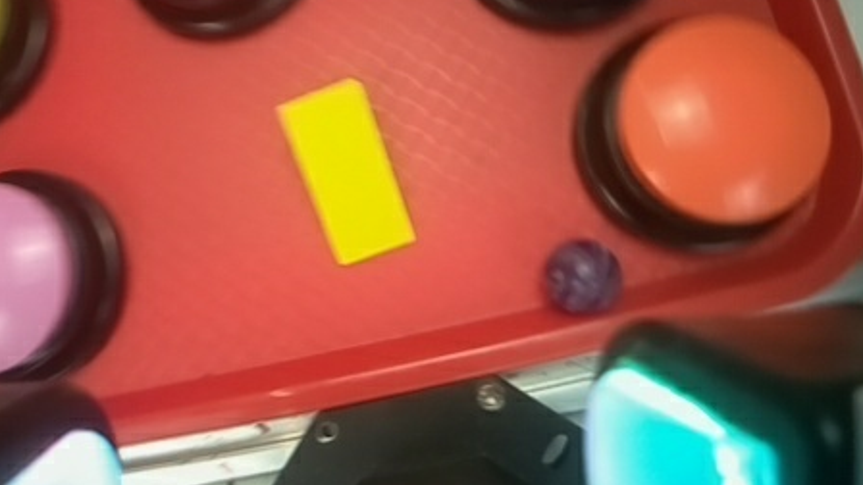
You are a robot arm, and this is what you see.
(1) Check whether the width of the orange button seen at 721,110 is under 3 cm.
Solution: Nope
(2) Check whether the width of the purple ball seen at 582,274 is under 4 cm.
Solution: Yep
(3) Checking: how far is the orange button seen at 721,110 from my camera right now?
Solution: About 20.5 cm
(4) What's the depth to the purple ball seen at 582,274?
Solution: About 21.4 cm
